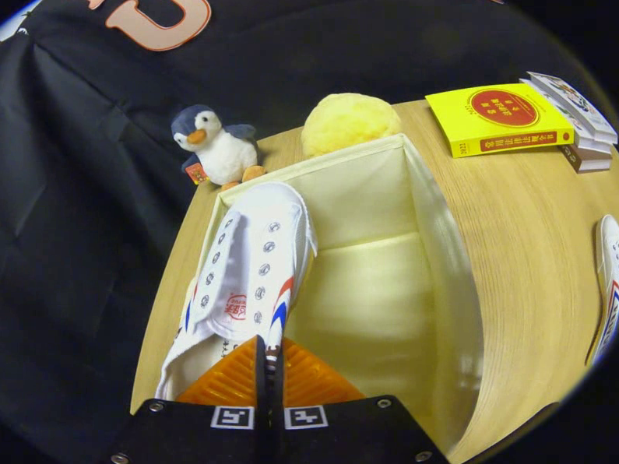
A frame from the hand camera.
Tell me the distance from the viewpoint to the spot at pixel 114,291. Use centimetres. 63.2 cm.
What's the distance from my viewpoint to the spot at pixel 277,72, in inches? 20.3 in.
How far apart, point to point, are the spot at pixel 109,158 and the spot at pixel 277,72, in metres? 0.622 m.
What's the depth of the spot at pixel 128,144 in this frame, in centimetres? 65.0 cm.
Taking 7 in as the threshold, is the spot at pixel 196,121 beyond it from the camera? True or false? True.
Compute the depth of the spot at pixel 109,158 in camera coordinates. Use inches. 24.6 in.
